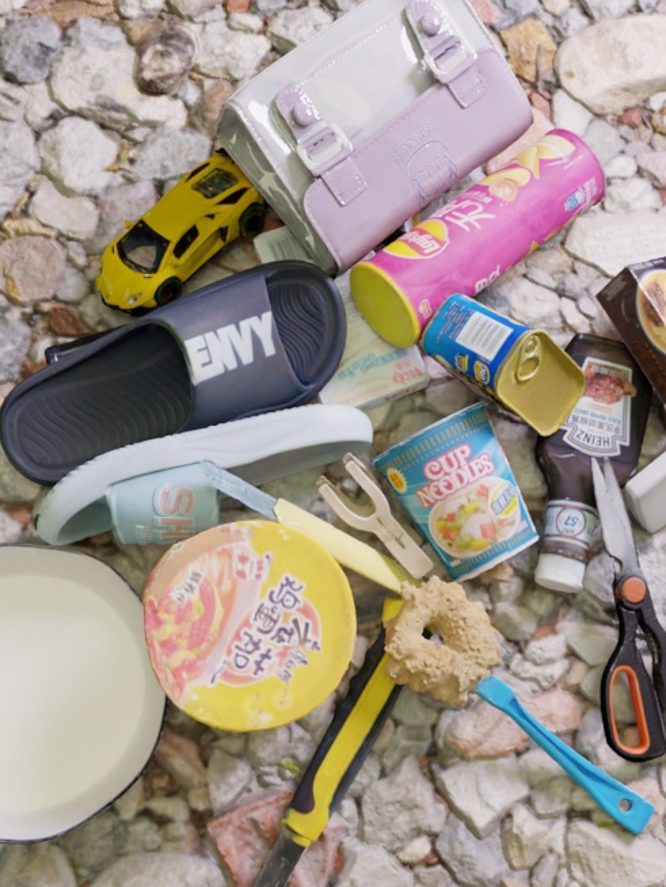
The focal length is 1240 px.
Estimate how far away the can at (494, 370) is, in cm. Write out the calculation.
Edges: (437, 311), (575, 407)
True span across the line of sight ≈ 12.3 cm
Span in the image = sqrt((575 - 437)^2 + (407 - 311)^2) = 168 px
Distance from the camera = focal length * true span / span in the image = 1240 * 12.3 / 168 = 90.8 cm
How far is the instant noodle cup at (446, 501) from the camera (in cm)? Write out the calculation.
Edges: (424, 427), (496, 565)
True span across the line of sight ≈ 11.4 cm
Span in the image = sqrt((496 - 424)^2 + (565 - 427)^2) = 156 px
Distance from the camera = focal length * true span / span in the image = 1240 * 11.4 / 156 = 90.6 cm
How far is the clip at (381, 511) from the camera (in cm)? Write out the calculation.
Edges: (343, 458), (425, 576)
True span across the line of sight ≈ 10.4 cm
Span in the image = sqrt((425 - 343)^2 + (576 - 458)^2) = 144 px
Distance from the camera = focal length * true span / span in the image = 1240 * 10.4 / 144 = 89.6 cm
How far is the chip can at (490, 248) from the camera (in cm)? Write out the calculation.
Edges: (366, 320), (589, 146)
True span across the line of sight ≈ 21.5 cm
Span in the image = sqrt((589 - 366)^2 + (320 - 146)^2) = 283 px
Distance from the camera = focal length * true span / span in the image = 1240 * 21.5 / 283 = 94.2 cm
